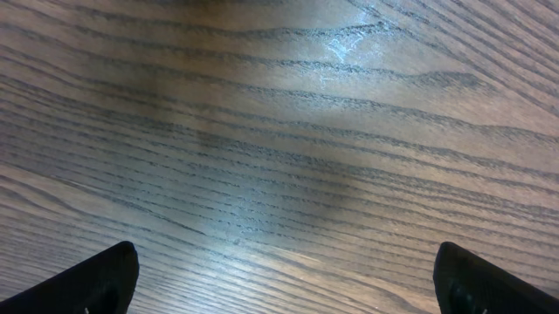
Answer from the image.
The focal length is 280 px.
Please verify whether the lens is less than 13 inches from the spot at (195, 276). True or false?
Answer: True
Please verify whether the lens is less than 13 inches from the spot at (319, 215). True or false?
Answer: True
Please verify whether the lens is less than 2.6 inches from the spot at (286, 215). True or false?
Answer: False
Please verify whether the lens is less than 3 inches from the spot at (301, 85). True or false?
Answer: False
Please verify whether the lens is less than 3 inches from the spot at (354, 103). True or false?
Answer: False
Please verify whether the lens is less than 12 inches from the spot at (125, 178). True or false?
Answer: True
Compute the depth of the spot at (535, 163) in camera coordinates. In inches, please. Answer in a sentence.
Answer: The depth is 5.7 inches.
